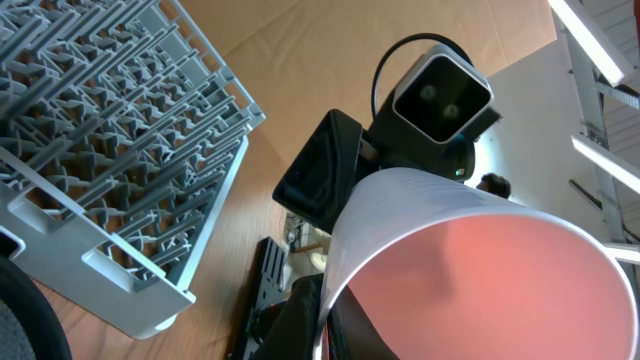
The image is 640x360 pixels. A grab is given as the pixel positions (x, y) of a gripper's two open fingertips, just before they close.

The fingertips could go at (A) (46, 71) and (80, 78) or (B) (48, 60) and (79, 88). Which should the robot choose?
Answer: B

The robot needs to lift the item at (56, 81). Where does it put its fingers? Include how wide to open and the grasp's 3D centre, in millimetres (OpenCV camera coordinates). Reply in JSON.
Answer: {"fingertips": [[51, 60], [80, 90]], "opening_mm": 43, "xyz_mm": [-328, -134, 411]}

